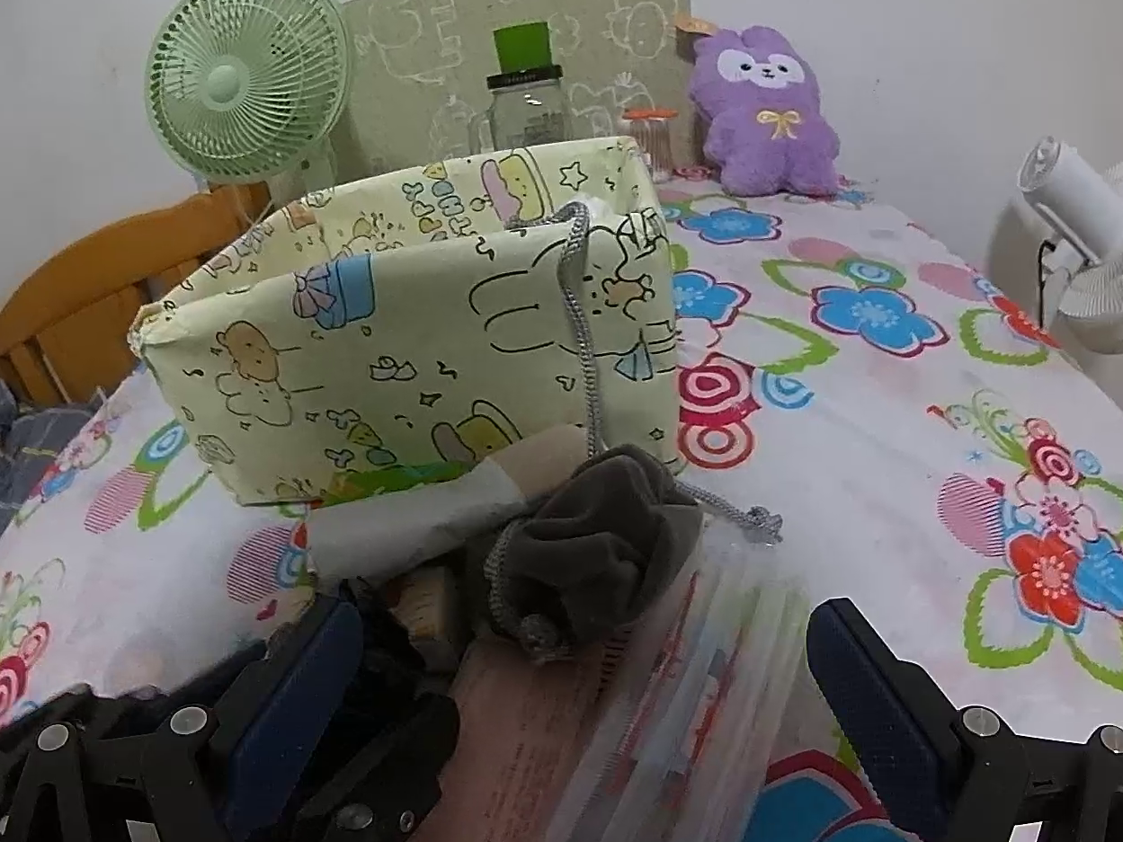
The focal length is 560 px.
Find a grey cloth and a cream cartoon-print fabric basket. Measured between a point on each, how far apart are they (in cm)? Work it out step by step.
Grey cloth: pixel (580, 567), depth ≈ 11.3 cm
Cream cartoon-print fabric basket: pixel (386, 332), depth ≈ 15.6 cm
Offset in the image plane ≈ 8.3 cm
Depth offset = 15.6 − 11.3 = 4.3 cm
Total distance = √(offset in the image plane² + depth offset²) = √(8.3² + 4.3²) = 9.3 cm
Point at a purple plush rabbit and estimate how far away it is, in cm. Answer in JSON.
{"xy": [770, 141], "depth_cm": 43.7}
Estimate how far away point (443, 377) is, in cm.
16.8
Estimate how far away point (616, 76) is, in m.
0.526
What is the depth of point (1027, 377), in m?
0.217
